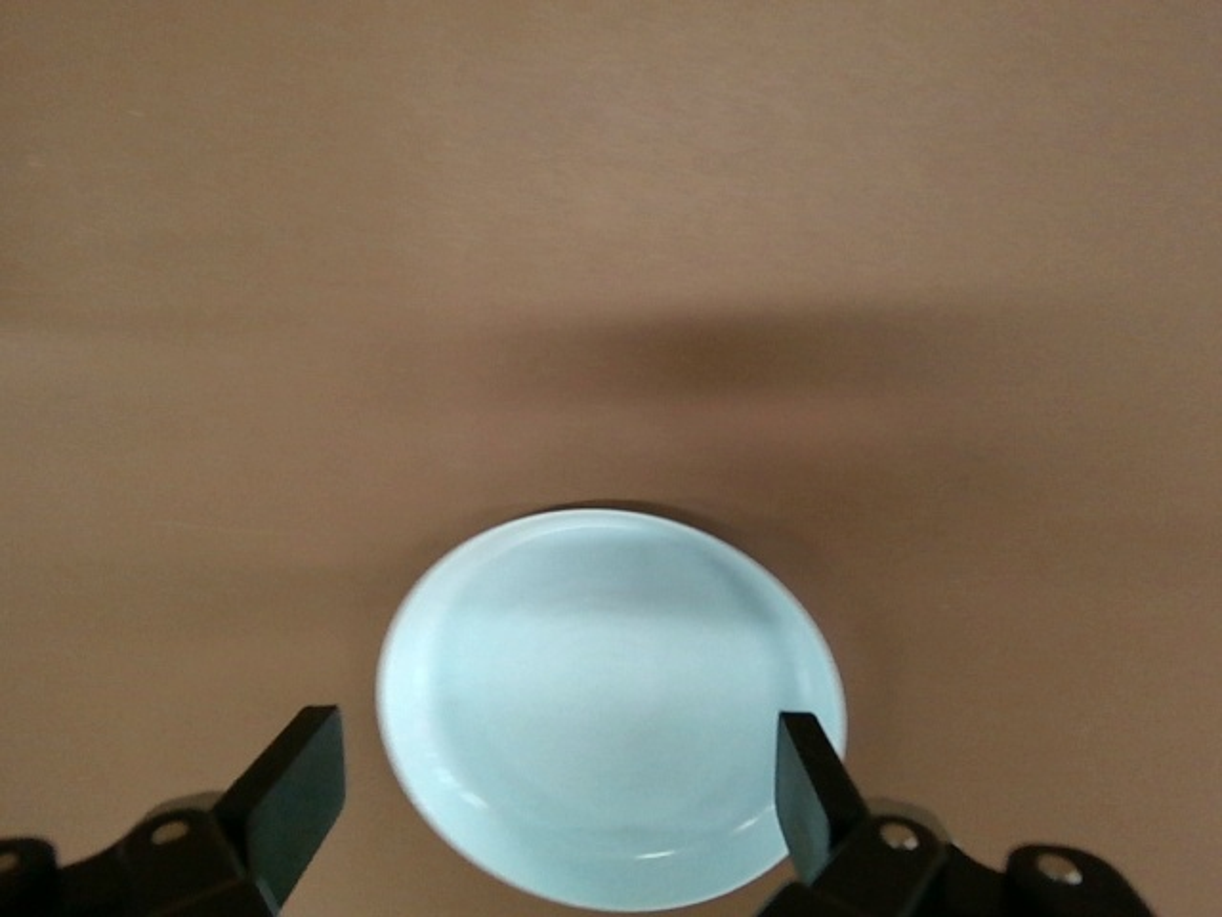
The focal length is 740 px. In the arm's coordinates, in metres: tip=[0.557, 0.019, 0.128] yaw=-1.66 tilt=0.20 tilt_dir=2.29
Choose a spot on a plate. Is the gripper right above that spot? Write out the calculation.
Plate: at (611, 700)
Going straight down, the gripper lands at: (627, 536)
Error right in the image ≈ -0.008 m
Error up in the image ≈ -0.073 m
Image right, in the arm's axes = (cos(yaw), sin(yaw)) = (cos(-1.66), sin(-1.66)) = (-0.089, -0.996)
Image up, in the arm's axes = (-sin(yaw), cos(yaw)) = (0.996, -0.089)
Move = error right × image right + error up × image up = -0.008 × (-0.089, -0.996) + (-0.073) × (0.996, -0.089) = (-0.072, 0.014) m
Goal = tip + move = (0.557, 0.019) + (-0.072, 0.014) = (0.485, 0.033) m
Length of the move = √((-0.072)² + 0.014²) = 0.073 m
Lined up (within 0.02 m)? 0.073 ≥ 0.02, so no
